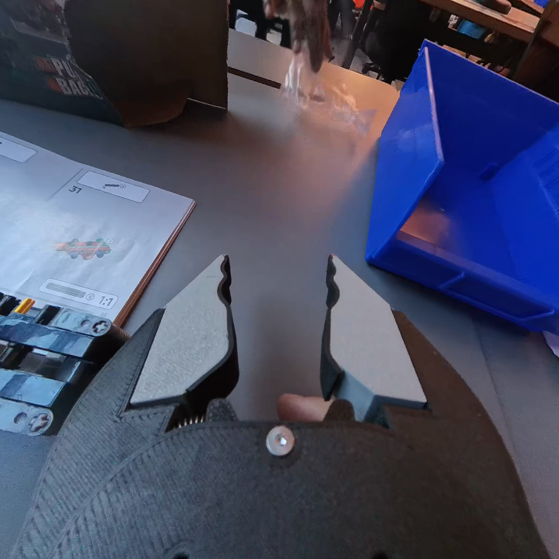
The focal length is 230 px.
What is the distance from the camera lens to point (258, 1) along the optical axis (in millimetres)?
1488

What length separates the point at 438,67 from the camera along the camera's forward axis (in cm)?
29.1

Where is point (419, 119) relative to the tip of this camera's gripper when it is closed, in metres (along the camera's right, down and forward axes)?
(0.118, -0.121, 0.046)

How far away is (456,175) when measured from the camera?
0.354 m

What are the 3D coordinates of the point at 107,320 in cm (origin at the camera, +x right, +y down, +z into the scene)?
(-6.8, 1.6, 9.3)

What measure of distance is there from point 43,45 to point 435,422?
1.137 ft

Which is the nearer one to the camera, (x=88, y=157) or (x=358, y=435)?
(x=358, y=435)

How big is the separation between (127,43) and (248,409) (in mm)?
322

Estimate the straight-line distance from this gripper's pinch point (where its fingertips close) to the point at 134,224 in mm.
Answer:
126

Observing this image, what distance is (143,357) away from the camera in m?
0.072

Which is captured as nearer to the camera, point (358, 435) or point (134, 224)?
point (358, 435)

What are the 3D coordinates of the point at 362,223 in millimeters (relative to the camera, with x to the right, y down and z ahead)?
(89, -61, 252)

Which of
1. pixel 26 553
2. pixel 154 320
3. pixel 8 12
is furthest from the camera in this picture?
pixel 8 12

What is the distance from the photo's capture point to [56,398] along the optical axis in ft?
0.258

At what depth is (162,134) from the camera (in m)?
0.252

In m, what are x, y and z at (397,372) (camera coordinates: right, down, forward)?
(0.034, 0.027, 0.068)

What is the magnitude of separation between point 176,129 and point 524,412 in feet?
1.371

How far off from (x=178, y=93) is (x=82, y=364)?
0.306 metres

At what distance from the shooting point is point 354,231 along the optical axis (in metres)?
0.244

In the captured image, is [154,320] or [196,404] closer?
[196,404]

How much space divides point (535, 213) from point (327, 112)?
0.304m

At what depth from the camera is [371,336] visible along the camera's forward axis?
0.080 m

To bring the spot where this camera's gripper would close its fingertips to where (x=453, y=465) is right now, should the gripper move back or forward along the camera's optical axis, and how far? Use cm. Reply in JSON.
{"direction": "back", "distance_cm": 10.3}

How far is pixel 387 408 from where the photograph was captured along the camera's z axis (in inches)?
2.37

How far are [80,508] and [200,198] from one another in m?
0.215

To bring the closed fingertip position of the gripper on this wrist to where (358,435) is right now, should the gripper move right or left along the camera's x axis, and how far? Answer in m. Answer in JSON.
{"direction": "right", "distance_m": 0.018}

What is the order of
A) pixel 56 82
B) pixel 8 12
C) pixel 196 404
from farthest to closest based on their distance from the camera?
1. pixel 56 82
2. pixel 8 12
3. pixel 196 404
